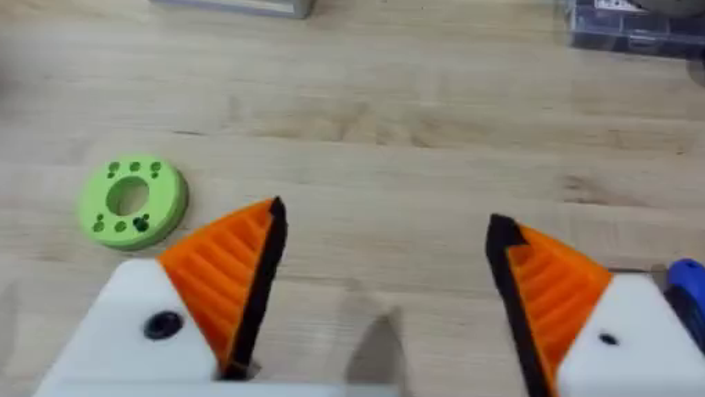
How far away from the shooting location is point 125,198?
1.541 feet

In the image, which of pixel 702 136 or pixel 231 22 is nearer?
pixel 702 136

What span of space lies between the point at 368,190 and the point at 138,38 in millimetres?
308

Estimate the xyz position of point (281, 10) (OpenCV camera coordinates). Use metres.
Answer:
(-0.075, -0.199, 0.537)

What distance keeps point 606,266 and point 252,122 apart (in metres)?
0.343

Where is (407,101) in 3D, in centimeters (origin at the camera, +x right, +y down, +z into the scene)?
(5.3, -9.4, 48.7)

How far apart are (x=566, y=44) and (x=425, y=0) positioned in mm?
154

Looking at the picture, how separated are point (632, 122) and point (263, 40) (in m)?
0.374

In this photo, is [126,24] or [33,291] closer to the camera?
[33,291]

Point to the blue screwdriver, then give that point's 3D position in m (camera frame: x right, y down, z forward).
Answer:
(694, 296), at (0.249, 0.072, 0.355)

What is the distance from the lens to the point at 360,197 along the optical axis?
45.1cm

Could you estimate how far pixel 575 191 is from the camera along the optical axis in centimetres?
43.3

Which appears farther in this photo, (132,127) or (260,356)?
(132,127)

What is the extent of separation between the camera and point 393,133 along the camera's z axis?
47.4 centimetres

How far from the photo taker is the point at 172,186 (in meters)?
0.452

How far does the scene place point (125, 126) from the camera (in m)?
0.506

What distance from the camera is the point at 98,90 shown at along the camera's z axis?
527 millimetres

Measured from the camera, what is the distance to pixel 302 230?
1.456ft
